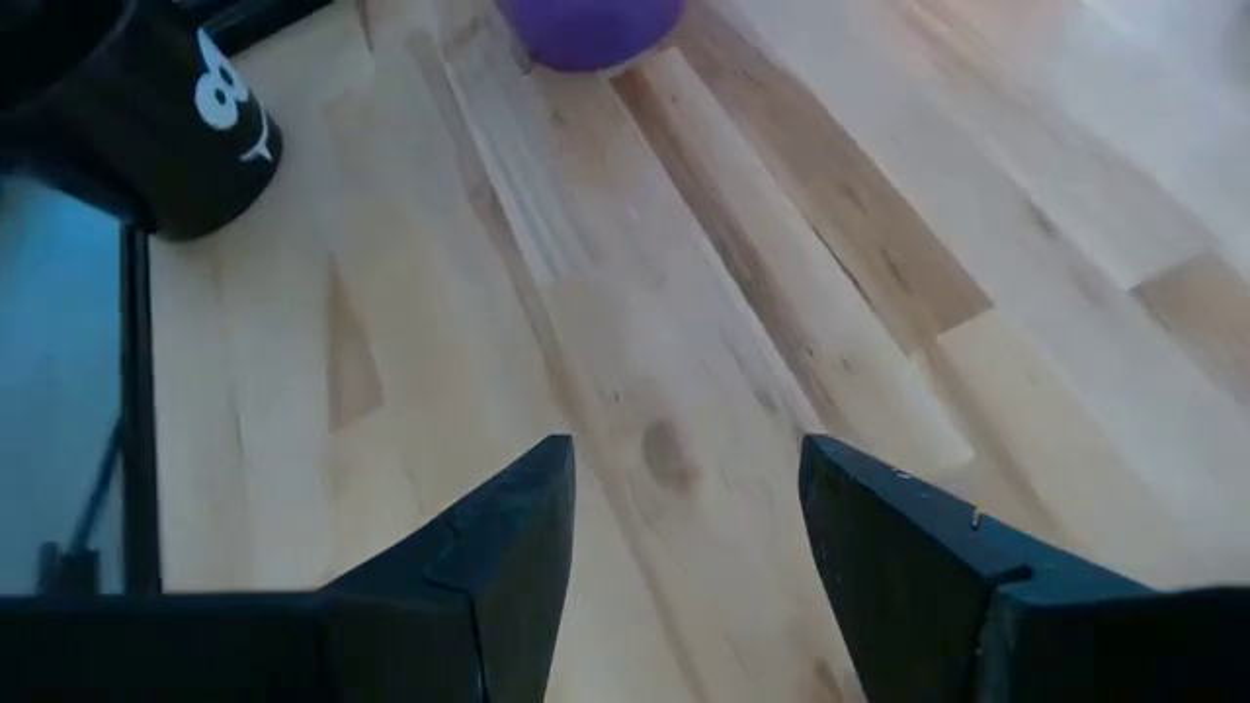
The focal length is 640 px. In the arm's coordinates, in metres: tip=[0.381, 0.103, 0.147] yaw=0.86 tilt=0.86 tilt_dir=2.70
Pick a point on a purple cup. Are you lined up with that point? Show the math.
Purple cup: pixel (579, 36)
Going straight down, the gripper lands at: (780, 572)
Offset right in the picture ~ -0.083 m
Offset up in the picture ~ 0.288 m
Picture right, in the arm's axes = (cos(yaw), sin(yaw)) = (cos(0.86), sin(0.86)) = (0.652, 0.758)
Picture up, in the arm's axes = (-sin(yaw), cos(yaw)) = (-0.758, 0.652)
Move = offset right * picture right + offset up * picture up = -0.083 * (0.652, 0.758) + 0.288 * (-0.758, 0.652) = (-0.272, 0.125) m
New position = tip + move = (0.381, 0.103) + (-0.272, 0.125) = (0.109, 0.228) m
Distance to move = sqrt((-0.272)**2 + 0.125**2) = 0.299 m
Lined up (within 0.02 m)? 0.299 >= 0.02, so no
